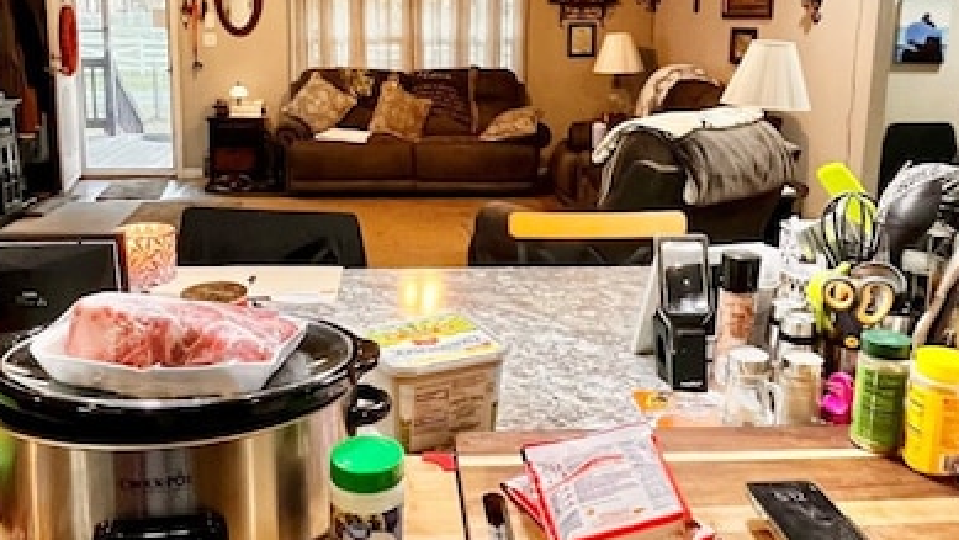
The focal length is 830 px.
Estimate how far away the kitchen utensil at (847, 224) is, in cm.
144.3
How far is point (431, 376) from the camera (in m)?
1.152
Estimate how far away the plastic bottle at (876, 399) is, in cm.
107.8
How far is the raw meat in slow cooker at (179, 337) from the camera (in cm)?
87.4
